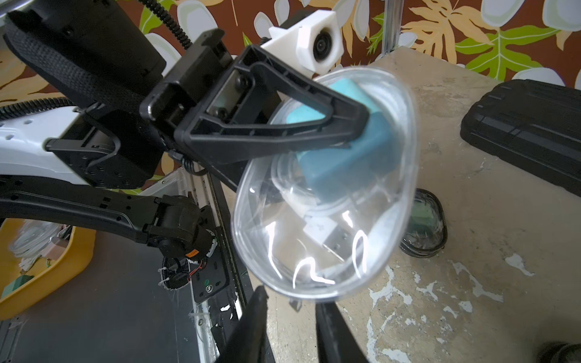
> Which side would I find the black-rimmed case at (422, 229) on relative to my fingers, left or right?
Right
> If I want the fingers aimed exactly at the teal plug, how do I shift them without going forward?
2.5 cm right; 5.8 cm up
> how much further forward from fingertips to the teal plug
~1.4 cm
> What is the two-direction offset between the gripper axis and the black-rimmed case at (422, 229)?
21.2 cm right; 12.3 cm down
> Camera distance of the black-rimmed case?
~32.7 cm
